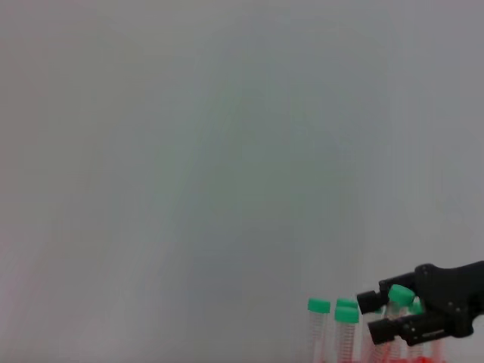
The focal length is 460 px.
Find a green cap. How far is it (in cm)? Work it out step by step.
Location: (316, 305)
Edge pixels: (307, 304), (330, 308)
Size in pixels = √((330 − 307)² + (308 − 304)²) = 23 px
Actual size ≈ 1.7 cm
Depth = focal length × actual size / size in pixels = 460 × 1.7 / 23 = 34.0 cm
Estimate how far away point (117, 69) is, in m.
0.546
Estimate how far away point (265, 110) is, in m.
0.589
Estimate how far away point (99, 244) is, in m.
0.556
